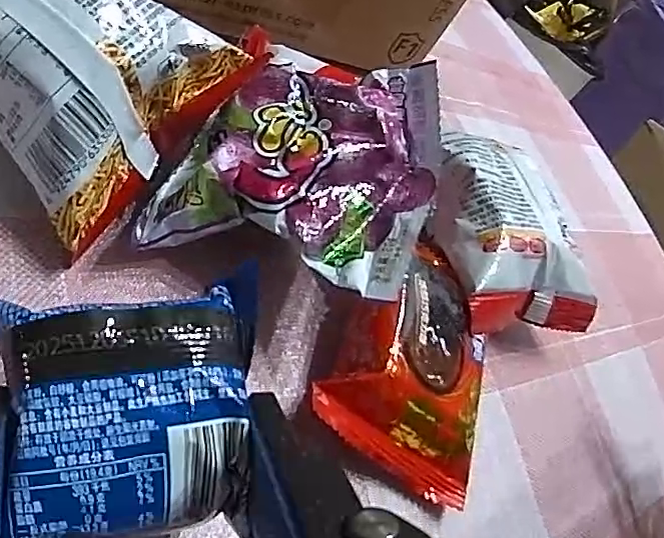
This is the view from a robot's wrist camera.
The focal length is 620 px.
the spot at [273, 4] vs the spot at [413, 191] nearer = spot at [413, 191]
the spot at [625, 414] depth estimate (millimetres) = 292
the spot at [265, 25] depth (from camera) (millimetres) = 268
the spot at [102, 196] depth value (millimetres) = 162
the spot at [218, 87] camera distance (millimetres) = 183
